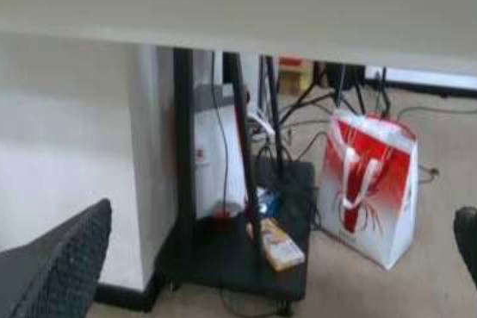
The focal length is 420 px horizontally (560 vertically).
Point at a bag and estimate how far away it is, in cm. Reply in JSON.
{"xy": [366, 202], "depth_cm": 135.0}
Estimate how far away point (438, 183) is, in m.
1.713
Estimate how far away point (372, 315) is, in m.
1.178
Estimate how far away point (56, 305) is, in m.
0.088
